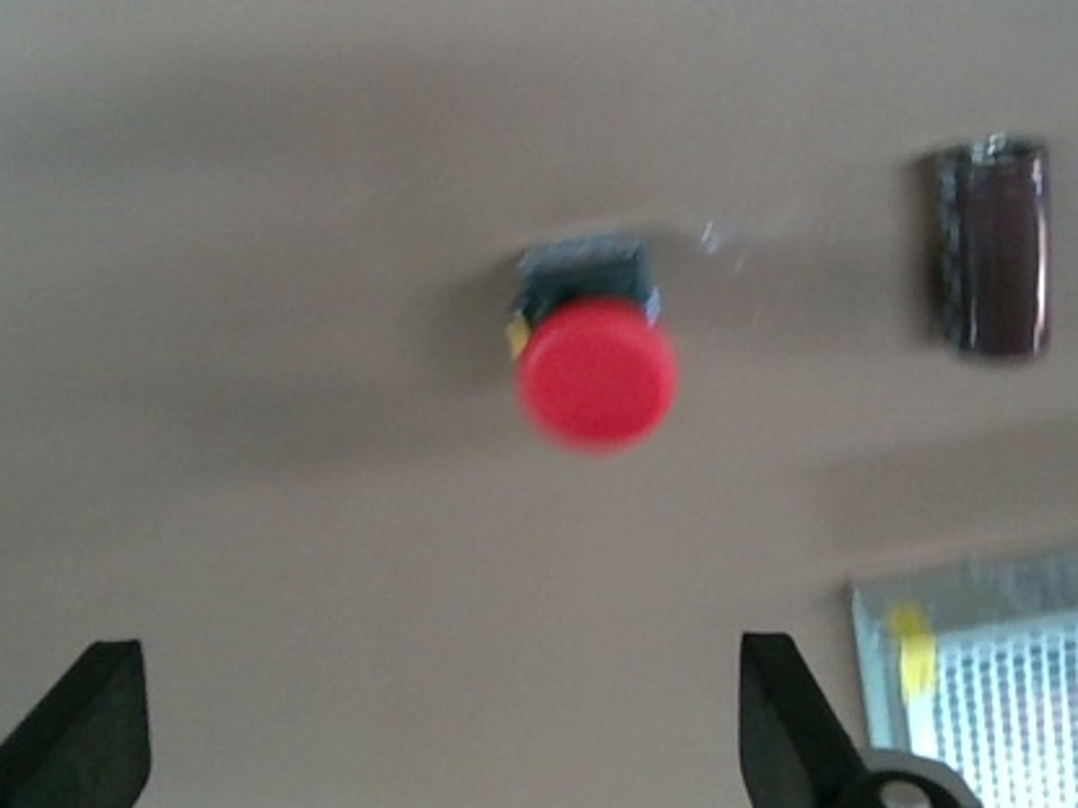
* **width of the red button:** 38 millimeters
